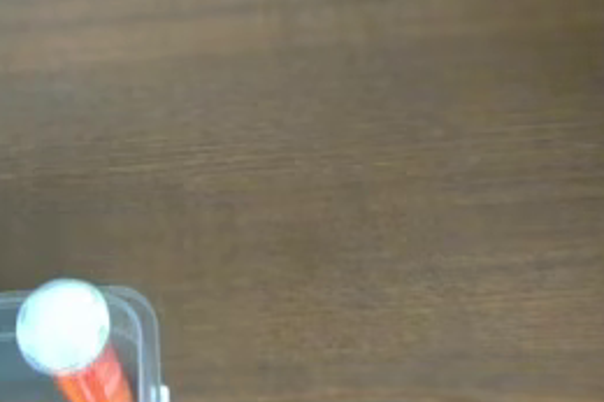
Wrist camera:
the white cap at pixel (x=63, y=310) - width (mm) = 34
